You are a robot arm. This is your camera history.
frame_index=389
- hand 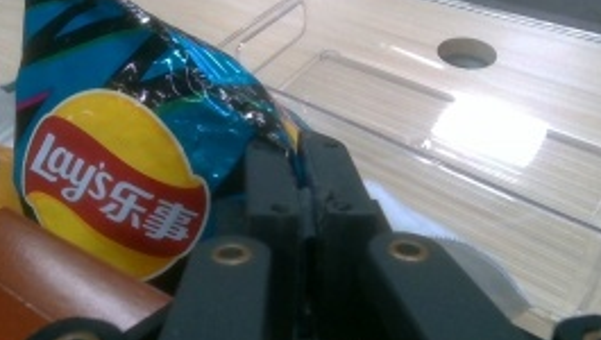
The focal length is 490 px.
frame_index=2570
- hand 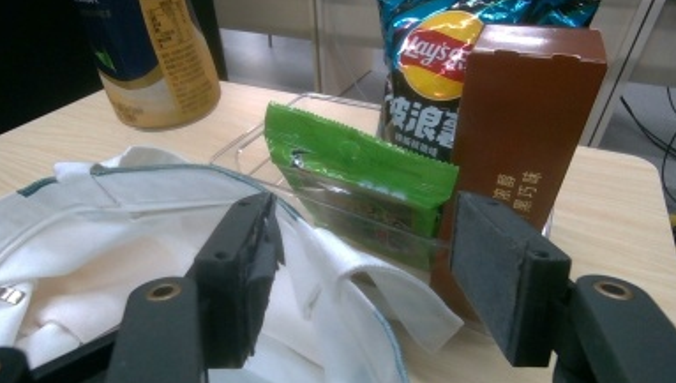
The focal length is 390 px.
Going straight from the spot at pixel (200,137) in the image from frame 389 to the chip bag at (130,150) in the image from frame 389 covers 1.9 centimeters.
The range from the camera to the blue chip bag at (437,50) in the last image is 25.4 centimeters.
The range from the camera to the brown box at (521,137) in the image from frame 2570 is 17.9 centimeters.
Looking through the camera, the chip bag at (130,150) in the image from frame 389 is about 11.4 centimeters away.
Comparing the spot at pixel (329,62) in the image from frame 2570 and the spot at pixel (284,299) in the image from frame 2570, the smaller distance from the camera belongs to the spot at pixel (284,299) in the image from frame 2570.
